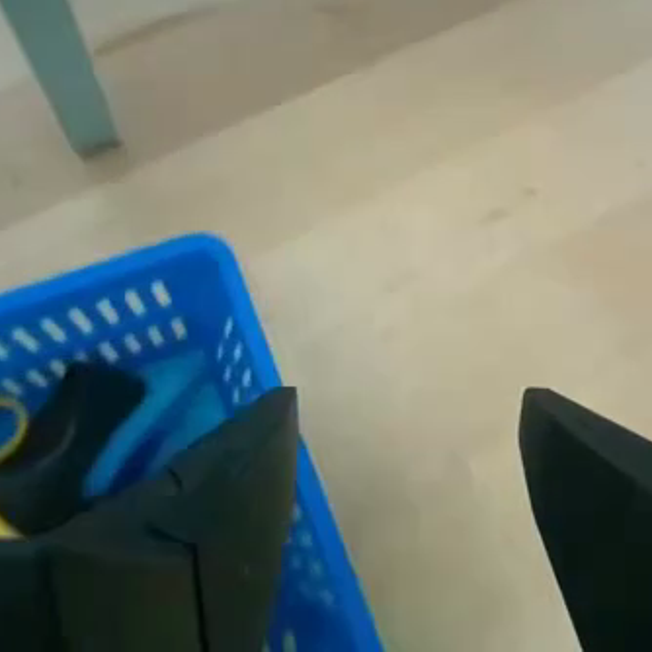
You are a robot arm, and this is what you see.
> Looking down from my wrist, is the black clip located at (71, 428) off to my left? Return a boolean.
true
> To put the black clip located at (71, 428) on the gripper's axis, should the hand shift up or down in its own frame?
down
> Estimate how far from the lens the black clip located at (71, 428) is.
6.4 inches
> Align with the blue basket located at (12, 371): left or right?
left
